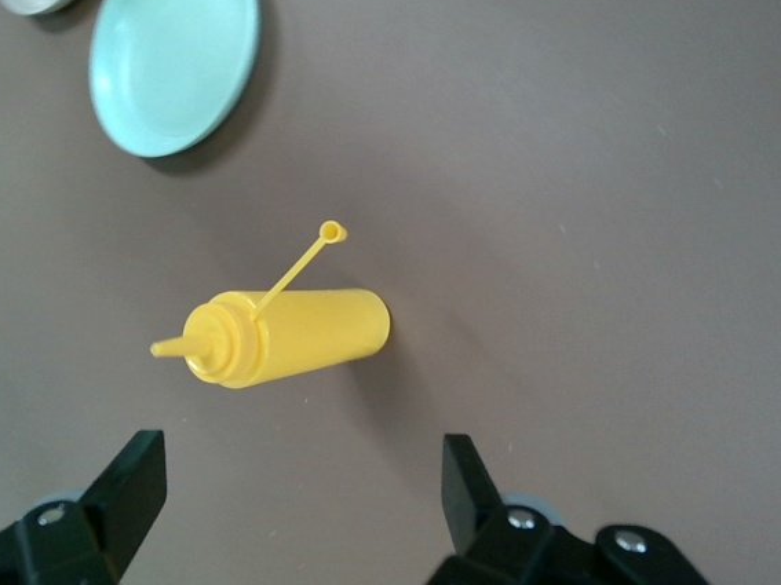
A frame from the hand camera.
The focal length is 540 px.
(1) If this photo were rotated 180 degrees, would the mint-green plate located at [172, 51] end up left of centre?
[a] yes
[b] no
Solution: [b]
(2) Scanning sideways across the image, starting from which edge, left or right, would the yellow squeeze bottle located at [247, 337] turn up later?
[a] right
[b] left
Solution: [a]
